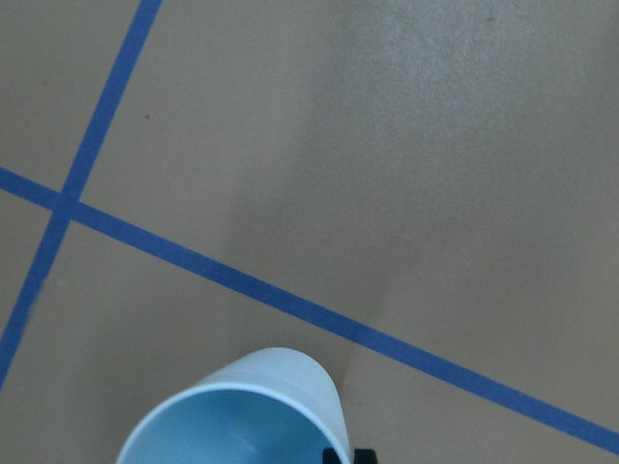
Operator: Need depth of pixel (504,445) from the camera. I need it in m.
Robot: About 0.219 m
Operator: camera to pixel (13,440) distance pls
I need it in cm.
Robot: About 22.4 cm
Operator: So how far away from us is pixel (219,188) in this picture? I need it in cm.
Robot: About 21.9 cm
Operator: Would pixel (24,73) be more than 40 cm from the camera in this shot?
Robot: No
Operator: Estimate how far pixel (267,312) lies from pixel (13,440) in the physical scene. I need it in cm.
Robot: About 14.5 cm
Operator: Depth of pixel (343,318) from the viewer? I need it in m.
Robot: About 0.219 m
